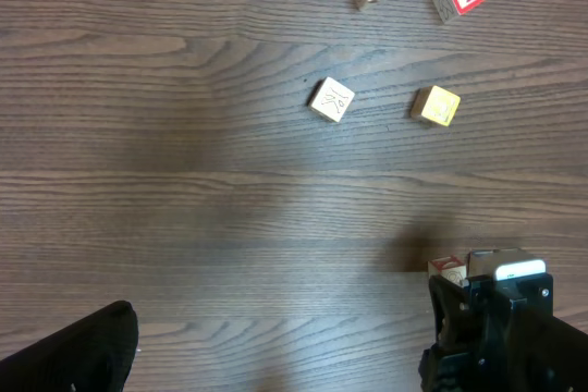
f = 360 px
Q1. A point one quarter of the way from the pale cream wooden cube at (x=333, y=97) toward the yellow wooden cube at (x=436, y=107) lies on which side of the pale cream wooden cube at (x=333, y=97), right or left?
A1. right

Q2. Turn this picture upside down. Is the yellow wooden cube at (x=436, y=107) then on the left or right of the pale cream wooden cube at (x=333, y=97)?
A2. left

